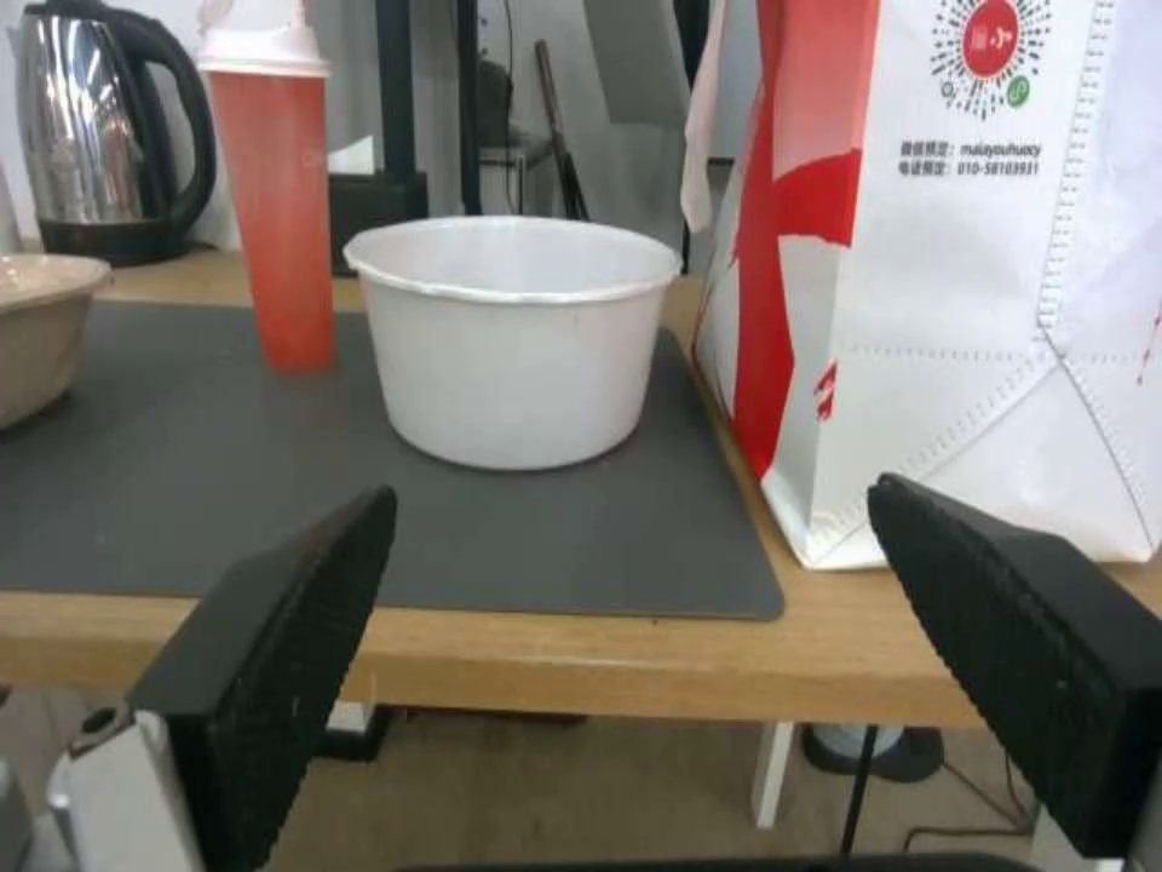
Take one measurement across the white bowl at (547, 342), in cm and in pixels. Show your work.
True span ≈ 18.5 cm
Edges: (370, 342), (656, 342)
Span in the image = 656 - 370 = 286 px
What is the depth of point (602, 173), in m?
2.92
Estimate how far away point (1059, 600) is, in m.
0.08
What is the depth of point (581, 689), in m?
0.24
